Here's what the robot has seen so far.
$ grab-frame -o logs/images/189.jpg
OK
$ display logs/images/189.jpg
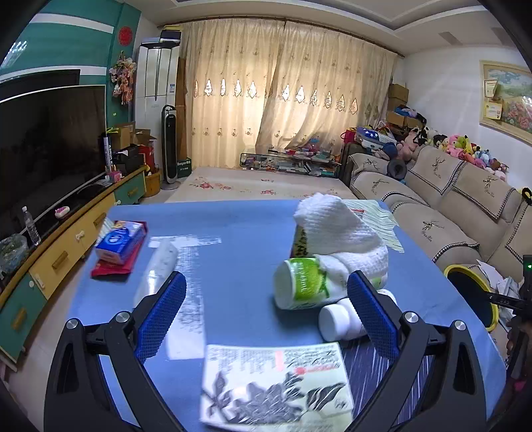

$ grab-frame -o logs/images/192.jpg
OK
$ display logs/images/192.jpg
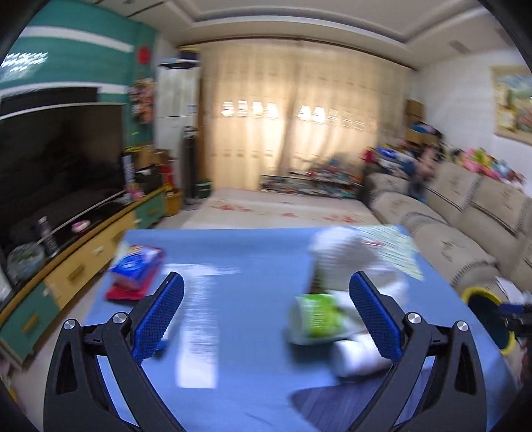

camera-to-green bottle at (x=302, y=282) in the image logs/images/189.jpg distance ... 18.9 centimeters
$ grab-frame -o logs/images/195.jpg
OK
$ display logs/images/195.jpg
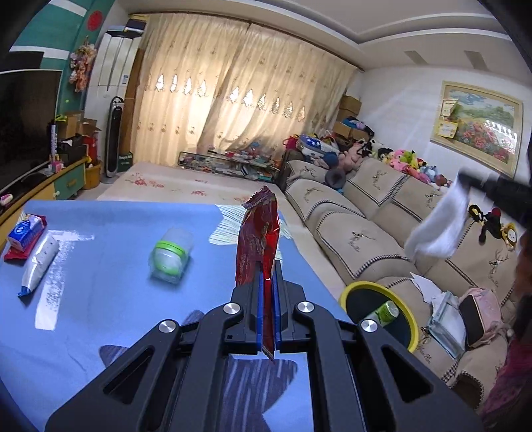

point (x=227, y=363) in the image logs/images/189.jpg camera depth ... 13.3 centimeters
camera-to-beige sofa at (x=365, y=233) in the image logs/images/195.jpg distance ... 124.0 centimeters
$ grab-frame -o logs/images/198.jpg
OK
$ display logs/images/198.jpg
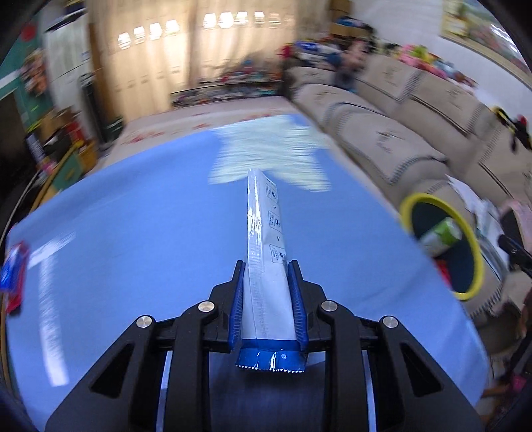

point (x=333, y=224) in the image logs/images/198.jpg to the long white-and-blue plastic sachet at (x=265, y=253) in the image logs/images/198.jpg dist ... 10.8 centimeters
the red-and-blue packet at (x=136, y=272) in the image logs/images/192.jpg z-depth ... 24.4 centimeters
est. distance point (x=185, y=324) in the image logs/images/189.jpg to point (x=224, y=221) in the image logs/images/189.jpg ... 20.8 centimeters
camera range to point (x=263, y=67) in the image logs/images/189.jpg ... 215.2 centimeters
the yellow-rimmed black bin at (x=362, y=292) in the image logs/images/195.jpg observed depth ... 45.9 centimeters
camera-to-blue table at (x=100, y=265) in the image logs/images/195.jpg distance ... 22.6 centimeters
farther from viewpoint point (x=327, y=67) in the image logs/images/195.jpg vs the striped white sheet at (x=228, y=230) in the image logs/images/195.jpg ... point (x=327, y=67) in the image logs/images/195.jpg
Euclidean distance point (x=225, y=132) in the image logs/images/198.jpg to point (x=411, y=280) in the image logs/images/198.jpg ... 30.0 centimeters
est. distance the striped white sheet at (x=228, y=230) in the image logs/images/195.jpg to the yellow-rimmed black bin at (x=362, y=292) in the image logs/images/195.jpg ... 36.6 centimeters
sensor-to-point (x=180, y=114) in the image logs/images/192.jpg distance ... 209.1 centimeters
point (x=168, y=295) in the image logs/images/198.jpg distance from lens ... 14.7 centimeters
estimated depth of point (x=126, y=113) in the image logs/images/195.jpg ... 189.1 centimeters
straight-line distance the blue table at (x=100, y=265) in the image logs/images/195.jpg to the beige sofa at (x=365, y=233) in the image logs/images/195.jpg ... 136.7 centimeters
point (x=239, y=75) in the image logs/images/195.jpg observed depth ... 220.7 centimeters
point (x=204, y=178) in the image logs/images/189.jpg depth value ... 209.2 centimeters
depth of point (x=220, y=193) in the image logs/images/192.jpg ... 241.3 centimeters
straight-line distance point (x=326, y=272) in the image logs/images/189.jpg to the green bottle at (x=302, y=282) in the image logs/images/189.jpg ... 3.0 centimeters
